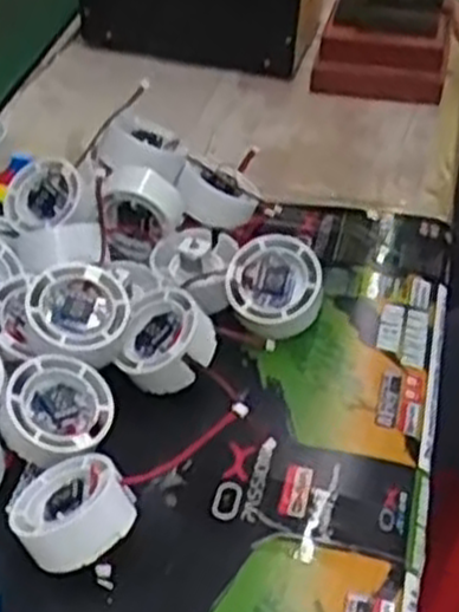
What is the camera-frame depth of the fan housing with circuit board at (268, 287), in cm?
53.6
